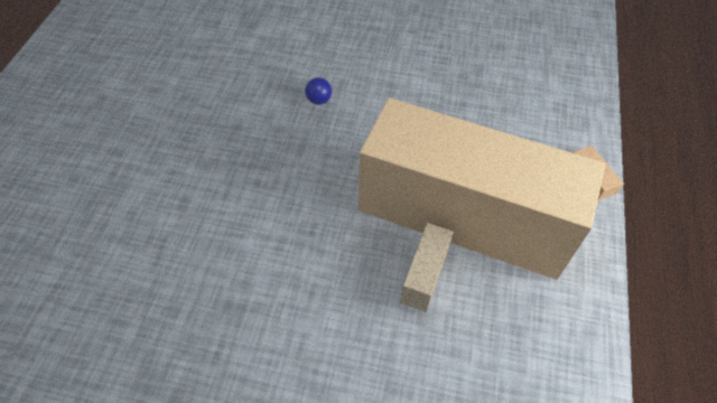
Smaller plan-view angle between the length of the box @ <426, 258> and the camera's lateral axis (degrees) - 69 degrees
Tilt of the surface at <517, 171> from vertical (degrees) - 90 degrees
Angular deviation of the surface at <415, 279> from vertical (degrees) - 90 degrees
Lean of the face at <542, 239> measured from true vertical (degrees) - 0 degrees
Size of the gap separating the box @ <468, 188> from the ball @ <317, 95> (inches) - 4.9 in
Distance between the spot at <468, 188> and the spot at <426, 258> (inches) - 3.7 in
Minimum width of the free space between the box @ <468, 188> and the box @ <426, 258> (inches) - 0.4 in
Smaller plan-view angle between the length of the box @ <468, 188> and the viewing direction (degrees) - 69 degrees
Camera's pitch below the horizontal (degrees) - 56 degrees
